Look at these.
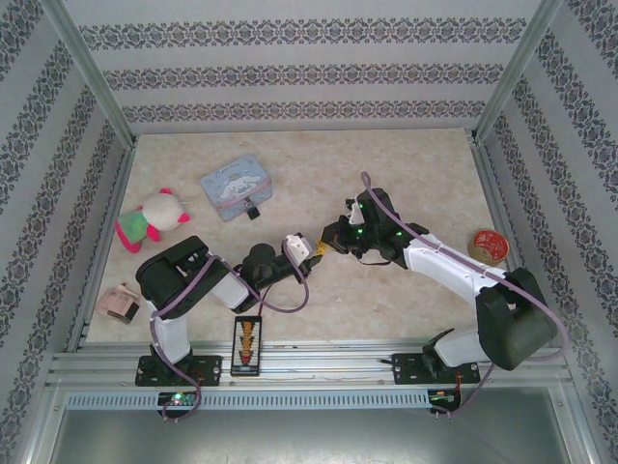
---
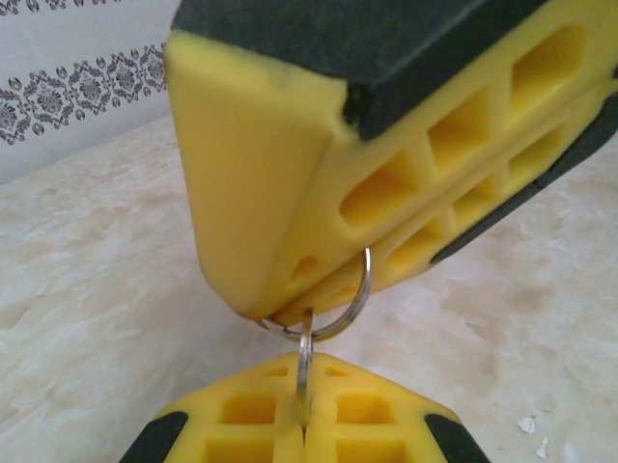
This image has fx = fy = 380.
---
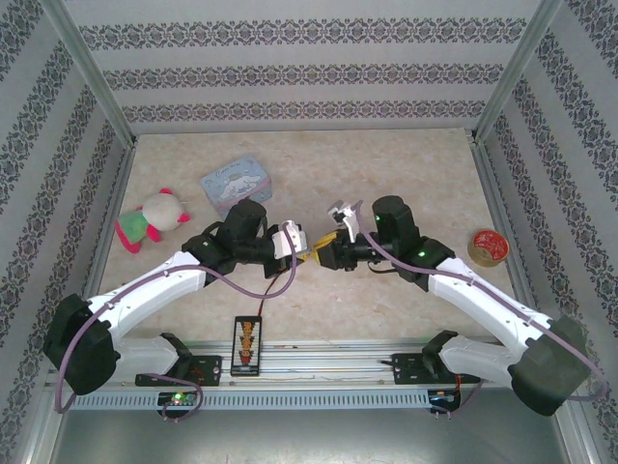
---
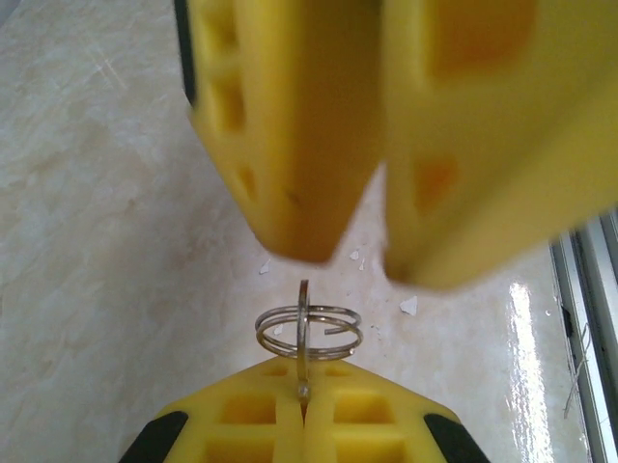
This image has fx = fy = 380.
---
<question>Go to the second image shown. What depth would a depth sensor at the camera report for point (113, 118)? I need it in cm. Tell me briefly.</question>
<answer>Relative to the camera, point (113, 118) sits at a depth of 56.9 centimeters.</answer>
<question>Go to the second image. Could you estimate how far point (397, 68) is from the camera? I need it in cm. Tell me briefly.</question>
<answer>The camera sees point (397, 68) at a depth of 3.3 centimeters.</answer>
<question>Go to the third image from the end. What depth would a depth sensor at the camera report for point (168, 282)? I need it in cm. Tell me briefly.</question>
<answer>The range from the camera to point (168, 282) is 27.3 centimeters.</answer>
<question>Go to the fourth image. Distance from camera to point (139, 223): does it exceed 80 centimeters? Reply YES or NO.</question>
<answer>NO</answer>
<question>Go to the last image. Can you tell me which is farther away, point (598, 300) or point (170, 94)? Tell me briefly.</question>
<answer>Ranking point (598, 300) and point (170, 94) by depth, the farther comes out as point (170, 94).</answer>
